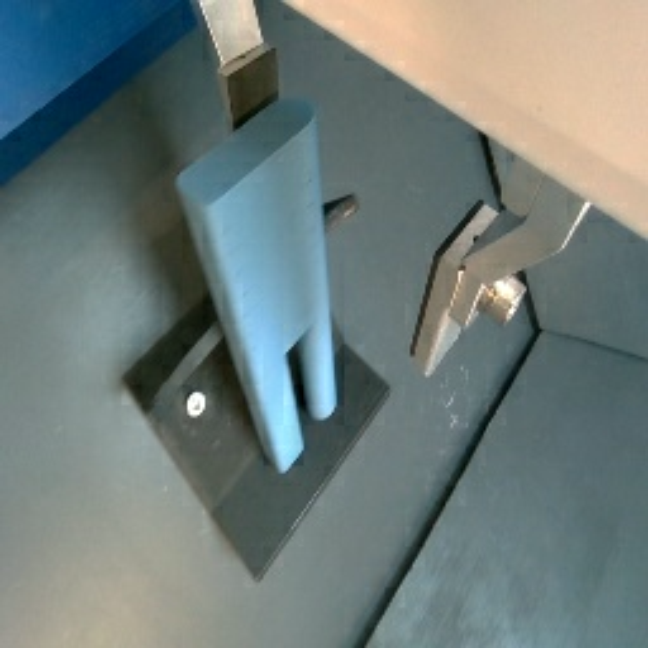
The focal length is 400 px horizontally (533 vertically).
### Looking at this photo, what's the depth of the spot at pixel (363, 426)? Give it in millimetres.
248 mm.

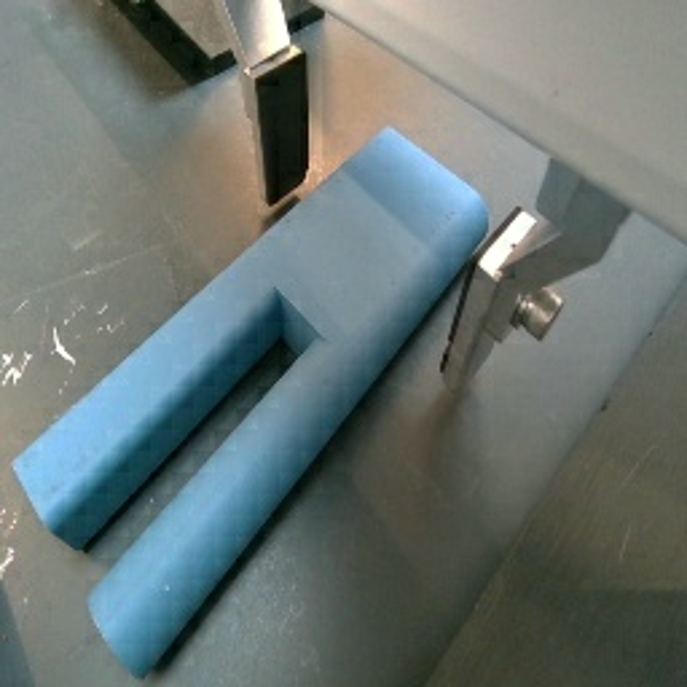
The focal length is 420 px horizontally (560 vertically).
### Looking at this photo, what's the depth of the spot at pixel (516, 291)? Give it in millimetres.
102 mm.

